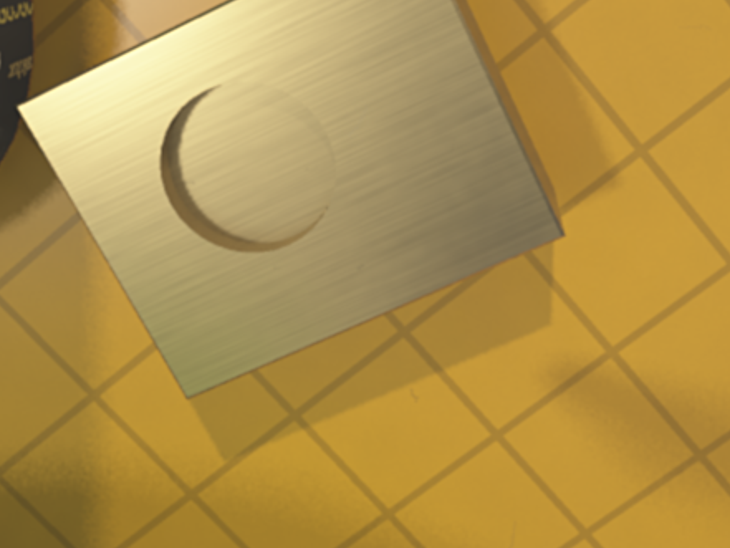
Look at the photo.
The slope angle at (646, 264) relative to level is 0°.
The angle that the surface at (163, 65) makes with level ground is 0°.
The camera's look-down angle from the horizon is 68°.
